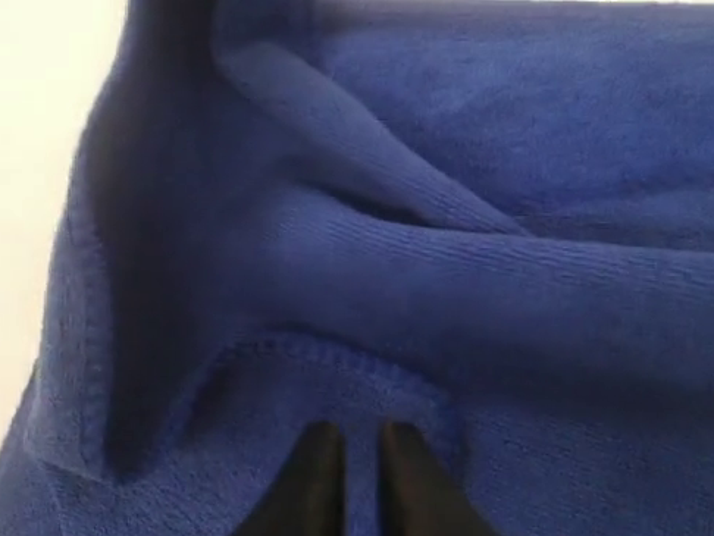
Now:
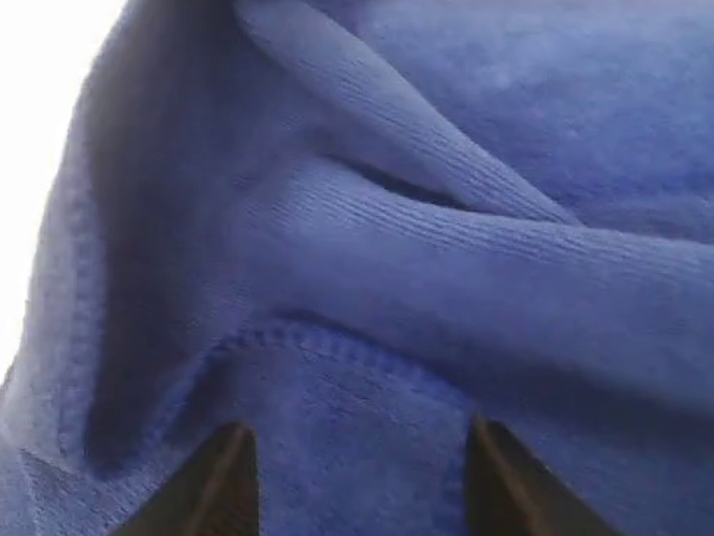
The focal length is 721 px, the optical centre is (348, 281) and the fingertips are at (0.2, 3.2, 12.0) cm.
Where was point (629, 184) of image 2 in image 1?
[570, 192]
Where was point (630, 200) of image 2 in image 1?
[572, 206]
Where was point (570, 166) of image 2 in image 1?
[519, 179]
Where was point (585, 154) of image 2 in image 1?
[531, 168]
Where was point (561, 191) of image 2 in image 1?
[512, 202]
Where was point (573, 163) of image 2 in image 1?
[521, 176]
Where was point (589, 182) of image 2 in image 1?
[536, 192]
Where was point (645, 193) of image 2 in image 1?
[585, 199]
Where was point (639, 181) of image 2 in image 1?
[579, 189]
